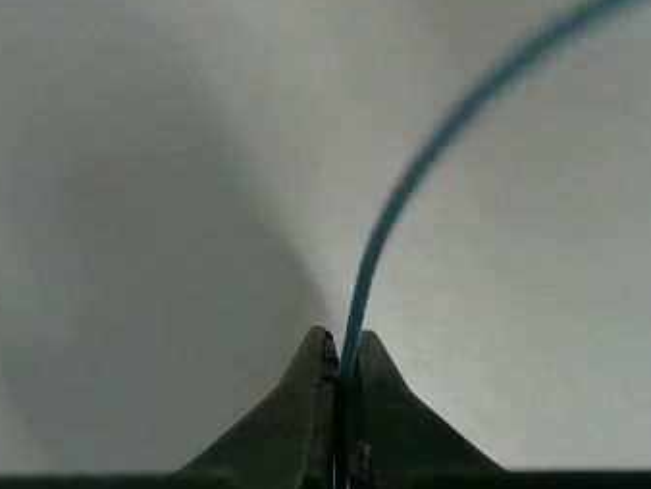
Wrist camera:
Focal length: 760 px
[INFO] larger camera distance point (12, 405) or point (401, 457): Point (12, 405).
[INFO] straight-line distance point (626, 380) to point (201, 87): 128 millimetres.
[INFO] depth of point (626, 380): 191 millimetres.
[INFO] camera range to point (89, 357): 180 millimetres.
